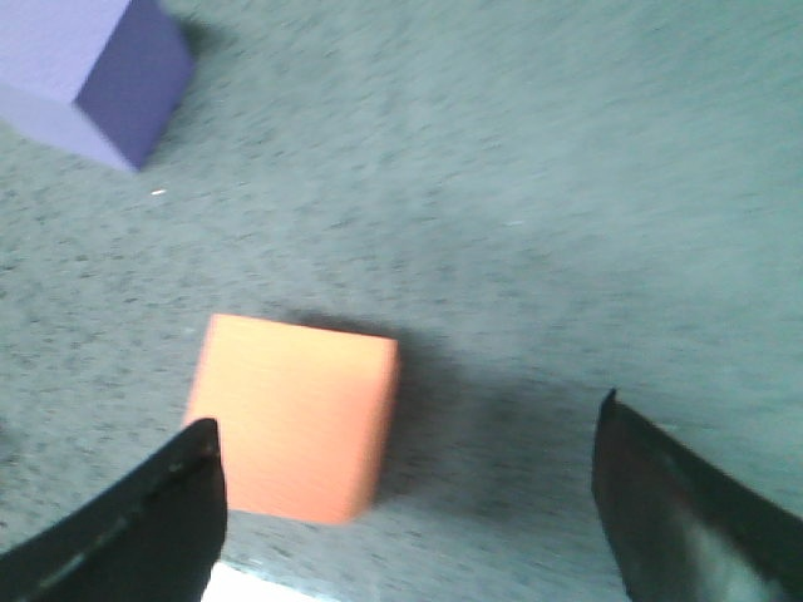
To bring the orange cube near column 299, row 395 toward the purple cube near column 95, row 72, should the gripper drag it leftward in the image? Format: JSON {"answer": "yes"}
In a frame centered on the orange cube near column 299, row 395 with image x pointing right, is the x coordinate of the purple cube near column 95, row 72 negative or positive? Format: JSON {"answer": "negative"}
